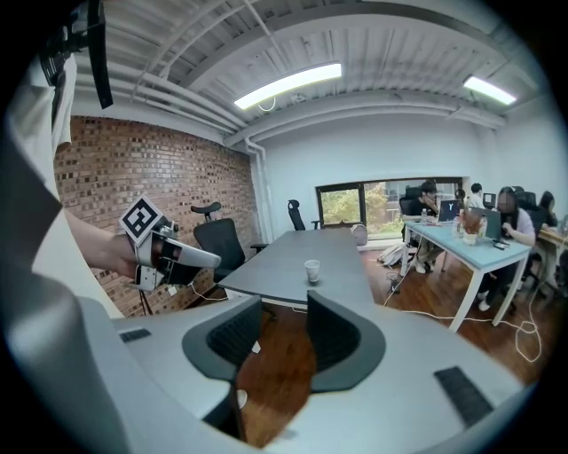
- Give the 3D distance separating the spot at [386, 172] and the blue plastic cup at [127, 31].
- Can't see any blue plastic cup.
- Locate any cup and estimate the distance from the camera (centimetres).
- [311, 271], 61 cm
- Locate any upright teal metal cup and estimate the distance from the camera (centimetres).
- Not in this picture.
